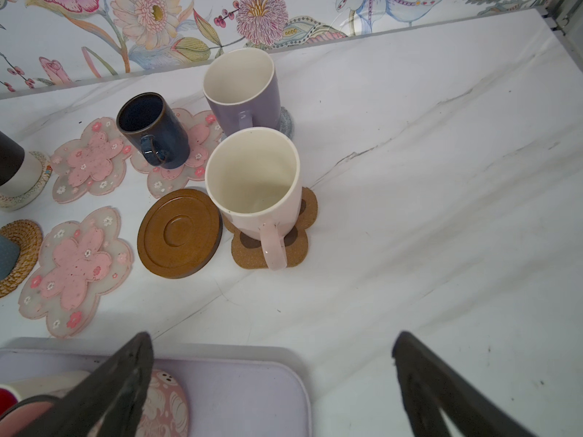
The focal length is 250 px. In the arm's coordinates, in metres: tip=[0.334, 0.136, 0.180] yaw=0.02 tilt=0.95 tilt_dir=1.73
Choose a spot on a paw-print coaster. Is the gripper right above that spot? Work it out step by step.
Paw-print coaster: pixel (248, 255)
Where the gripper would land: (299, 342)
Gap right in the image: about -0.053 m
Gap up in the image: about 0.084 m
Image right, in the arm's axes = (cos(yaw), sin(yaw)) = (cos(0.02), sin(0.02)) = (1.000, 0.020)
Image up, in the arm's axes = (-sin(yaw), cos(yaw)) = (-0.020, 1.000)
Move = gap right * image right + gap up * image up = -0.053 * (1.000, 0.020) + 0.084 * (-0.020, 1.000) = (-0.055, 0.083) m
Target = tip + move = (0.334, 0.136) + (-0.055, 0.083) = (0.279, 0.219) m
Length of the move = sqrt((-0.055)^2 + 0.083^2) = 0.100 m
Lined up (within 0.02 m)? 0.100 >= 0.02, so no
